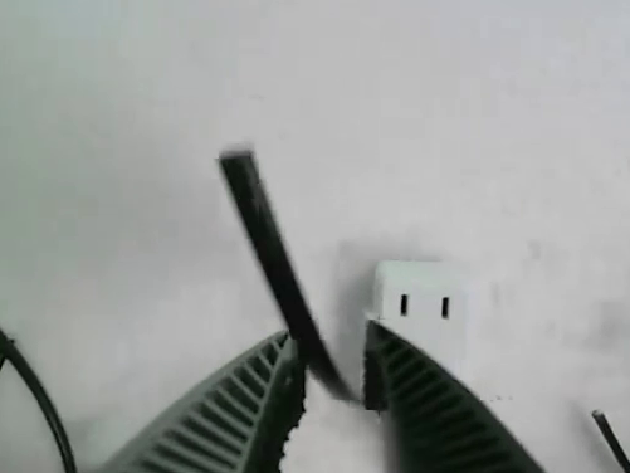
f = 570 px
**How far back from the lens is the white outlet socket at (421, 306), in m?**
0.178 m

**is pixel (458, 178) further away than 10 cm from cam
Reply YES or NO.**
YES

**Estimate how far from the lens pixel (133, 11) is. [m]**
0.193 m

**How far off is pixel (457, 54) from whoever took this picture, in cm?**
19.4 cm

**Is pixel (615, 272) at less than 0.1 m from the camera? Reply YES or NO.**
NO

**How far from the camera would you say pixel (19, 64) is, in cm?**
19.4 cm

